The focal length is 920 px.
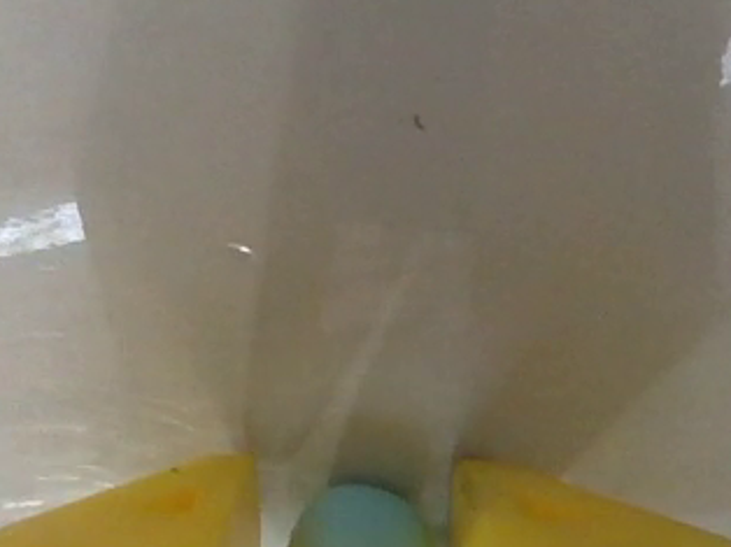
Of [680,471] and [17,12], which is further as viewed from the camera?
[680,471]

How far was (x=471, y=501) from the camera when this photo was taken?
0.279ft

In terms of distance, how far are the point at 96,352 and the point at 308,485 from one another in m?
0.026

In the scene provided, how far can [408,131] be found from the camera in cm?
6.9

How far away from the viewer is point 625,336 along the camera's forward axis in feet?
0.265

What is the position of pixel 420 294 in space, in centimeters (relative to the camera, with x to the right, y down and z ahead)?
(0.5, 0.2, 7.9)

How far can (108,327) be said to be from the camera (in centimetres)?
8.3

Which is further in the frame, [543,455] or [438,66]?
[543,455]

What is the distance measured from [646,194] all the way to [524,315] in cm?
1.5

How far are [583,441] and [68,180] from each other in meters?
0.053

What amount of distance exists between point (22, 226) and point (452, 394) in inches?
1.62

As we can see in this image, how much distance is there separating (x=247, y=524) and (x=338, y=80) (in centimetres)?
4.6

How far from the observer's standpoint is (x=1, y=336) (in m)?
0.085

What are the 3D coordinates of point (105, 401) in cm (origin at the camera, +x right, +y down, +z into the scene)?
(-2.5, 1.2, 9.0)

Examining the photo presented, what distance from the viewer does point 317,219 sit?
0.244ft

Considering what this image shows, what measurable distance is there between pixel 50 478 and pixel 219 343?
2.8 centimetres

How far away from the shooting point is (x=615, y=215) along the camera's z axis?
7.3cm

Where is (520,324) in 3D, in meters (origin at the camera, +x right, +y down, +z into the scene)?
(0.013, 0.004, 0.080)

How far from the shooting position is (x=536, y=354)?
0.083 metres

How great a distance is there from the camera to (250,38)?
0.212 ft

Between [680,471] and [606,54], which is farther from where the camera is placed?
[680,471]
